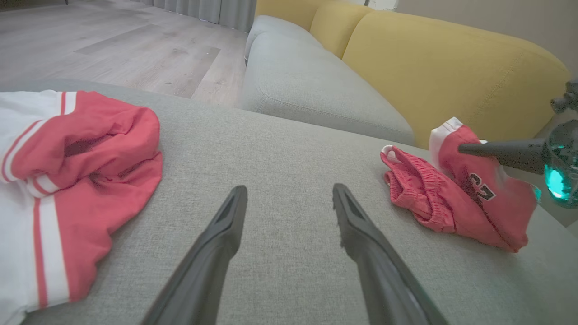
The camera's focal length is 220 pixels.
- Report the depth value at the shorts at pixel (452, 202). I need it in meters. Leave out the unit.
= 0.248
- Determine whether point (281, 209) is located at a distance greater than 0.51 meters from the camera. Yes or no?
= No.
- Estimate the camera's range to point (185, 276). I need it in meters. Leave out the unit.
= 0.061
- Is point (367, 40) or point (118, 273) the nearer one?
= point (118, 273)
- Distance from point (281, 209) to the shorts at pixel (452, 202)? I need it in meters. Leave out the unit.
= 0.197
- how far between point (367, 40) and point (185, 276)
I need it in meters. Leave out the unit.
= 1.476
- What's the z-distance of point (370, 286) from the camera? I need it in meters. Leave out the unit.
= 0.066
